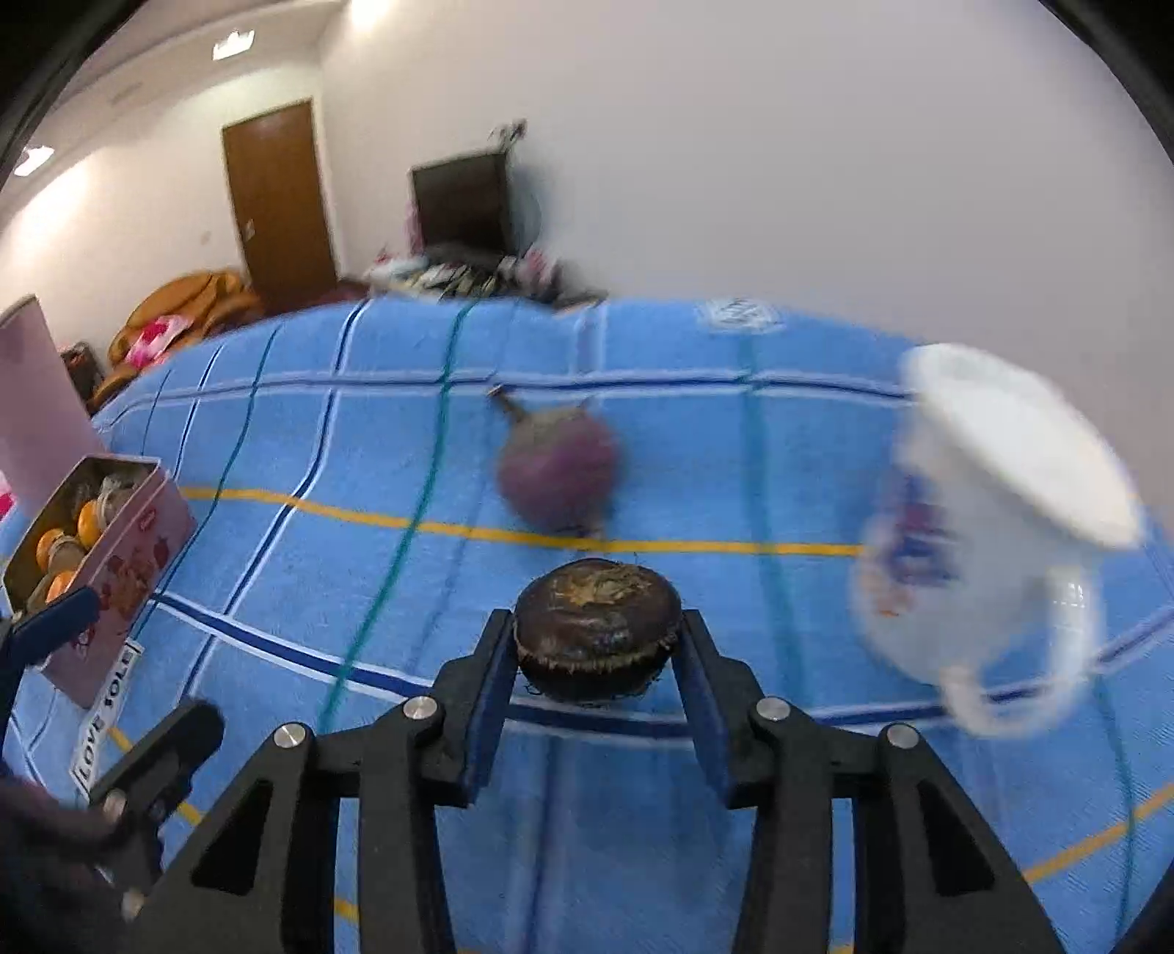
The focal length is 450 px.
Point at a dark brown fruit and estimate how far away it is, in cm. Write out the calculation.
Location: (596, 624)
Endpoints: (514, 630), (677, 630)
Span in pixels = 677 - 514 = 163 px
Actual span ≈ 3.9 cm
Depth = focal length · actual span / span in pixels = 450 · 3.9 / 163 = 10.8 cm
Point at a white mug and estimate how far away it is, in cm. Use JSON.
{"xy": [952, 548], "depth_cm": 10.2}
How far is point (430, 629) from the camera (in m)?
0.154
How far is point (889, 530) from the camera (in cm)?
13.5
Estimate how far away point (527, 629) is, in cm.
10.6
